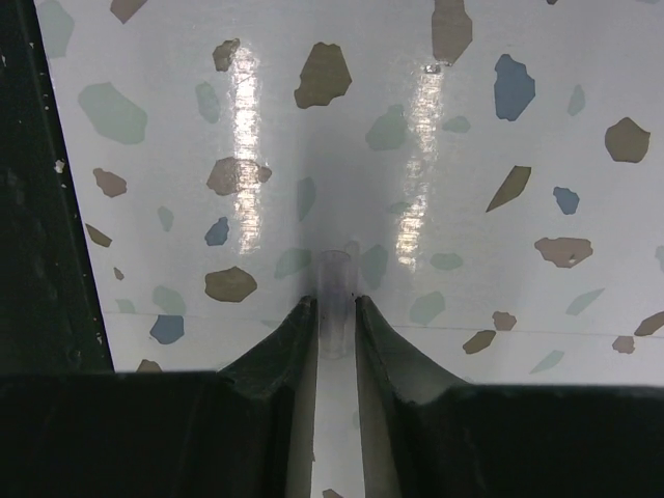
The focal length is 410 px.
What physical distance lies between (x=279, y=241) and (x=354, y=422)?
0.294 ft

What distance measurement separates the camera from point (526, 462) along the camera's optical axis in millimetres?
30

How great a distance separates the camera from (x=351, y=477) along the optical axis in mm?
192

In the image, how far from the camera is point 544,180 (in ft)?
0.437

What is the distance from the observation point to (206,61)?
0.389 feet

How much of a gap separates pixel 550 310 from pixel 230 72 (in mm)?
139

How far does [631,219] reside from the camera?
0.139 metres

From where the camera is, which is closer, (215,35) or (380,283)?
(215,35)

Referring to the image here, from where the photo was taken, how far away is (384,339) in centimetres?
9.9

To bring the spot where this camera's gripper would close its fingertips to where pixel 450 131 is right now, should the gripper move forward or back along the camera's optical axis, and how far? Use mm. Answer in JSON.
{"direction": "back", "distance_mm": 23}

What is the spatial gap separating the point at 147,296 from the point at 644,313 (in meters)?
0.189

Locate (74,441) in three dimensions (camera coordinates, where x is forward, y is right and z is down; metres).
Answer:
(0.031, -0.020, 0.014)

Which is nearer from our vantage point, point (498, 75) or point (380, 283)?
point (498, 75)

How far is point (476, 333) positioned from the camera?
0.158m

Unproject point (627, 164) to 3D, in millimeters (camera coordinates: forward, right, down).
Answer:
(131, 93, -30)

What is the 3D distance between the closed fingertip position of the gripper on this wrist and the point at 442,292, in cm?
3.9

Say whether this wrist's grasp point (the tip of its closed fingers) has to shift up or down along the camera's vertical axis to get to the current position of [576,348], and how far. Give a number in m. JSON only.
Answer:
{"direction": "down", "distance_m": 0.019}

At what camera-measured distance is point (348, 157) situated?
0.130 meters

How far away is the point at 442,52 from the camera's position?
0.386ft

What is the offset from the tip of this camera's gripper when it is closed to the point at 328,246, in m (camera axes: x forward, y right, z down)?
(-0.007, -0.003, -0.021)

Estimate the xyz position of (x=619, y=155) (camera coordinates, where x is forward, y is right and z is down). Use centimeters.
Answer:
(13.0, 9.0, -3.2)

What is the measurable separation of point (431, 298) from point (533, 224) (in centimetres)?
4.4

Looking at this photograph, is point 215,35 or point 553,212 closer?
point 215,35

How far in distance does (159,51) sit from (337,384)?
0.439 feet

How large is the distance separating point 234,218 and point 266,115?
0.117 ft
